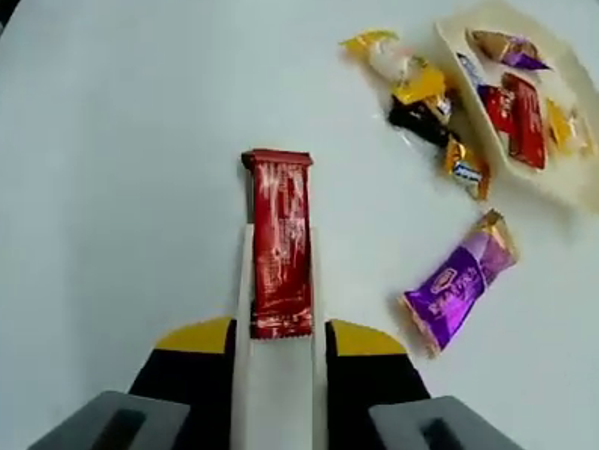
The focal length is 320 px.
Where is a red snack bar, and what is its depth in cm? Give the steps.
Pixel: (279, 174)
Opposite edges: (276, 151), (276, 337)
Apparent size = 337 − 151 = 186 px
True size ≈ 8.7 cm
Depth = focal length × true size / apparent size = 320 × 8.7 / 186 = 15.0 cm
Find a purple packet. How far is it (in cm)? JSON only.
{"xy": [441, 302], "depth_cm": 13.3}
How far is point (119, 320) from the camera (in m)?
0.140
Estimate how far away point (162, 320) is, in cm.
14.2
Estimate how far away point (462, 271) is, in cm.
13.9
